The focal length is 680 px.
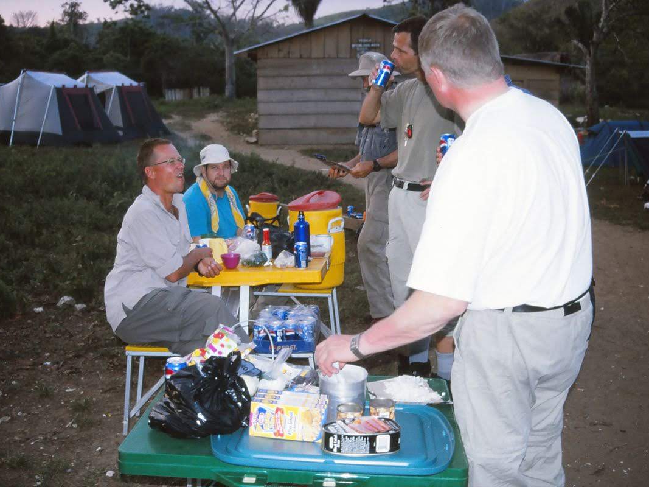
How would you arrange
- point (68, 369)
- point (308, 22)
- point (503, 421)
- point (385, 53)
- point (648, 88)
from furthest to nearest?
point (308, 22)
point (648, 88)
point (385, 53)
point (68, 369)
point (503, 421)

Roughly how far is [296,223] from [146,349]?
1244mm

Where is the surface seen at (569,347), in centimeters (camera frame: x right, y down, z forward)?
(78, 33, 217)

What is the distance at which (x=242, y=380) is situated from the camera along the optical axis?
2509mm

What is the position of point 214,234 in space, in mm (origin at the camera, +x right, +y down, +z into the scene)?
(-848, -73, 5247)

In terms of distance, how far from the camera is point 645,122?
15.4 meters

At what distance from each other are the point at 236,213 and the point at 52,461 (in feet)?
7.55

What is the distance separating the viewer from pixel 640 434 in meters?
4.23

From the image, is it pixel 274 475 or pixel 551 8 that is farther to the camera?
pixel 551 8

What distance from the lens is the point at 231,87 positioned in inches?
1312

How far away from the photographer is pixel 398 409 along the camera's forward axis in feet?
8.51

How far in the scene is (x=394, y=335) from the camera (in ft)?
6.94

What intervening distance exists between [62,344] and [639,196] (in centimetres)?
1070

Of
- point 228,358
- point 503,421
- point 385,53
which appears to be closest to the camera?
point 503,421

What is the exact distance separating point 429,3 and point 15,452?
1307 inches

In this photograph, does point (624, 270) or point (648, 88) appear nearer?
point (624, 270)

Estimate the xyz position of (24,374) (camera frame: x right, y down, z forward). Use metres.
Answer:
(-2.31, 1.00, 5.24)

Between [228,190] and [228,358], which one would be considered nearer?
[228,358]

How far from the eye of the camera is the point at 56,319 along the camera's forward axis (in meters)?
6.33

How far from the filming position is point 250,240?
15.5 feet

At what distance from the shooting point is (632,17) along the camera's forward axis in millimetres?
25182

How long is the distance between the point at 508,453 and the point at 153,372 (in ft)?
12.0

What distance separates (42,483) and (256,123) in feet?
65.8
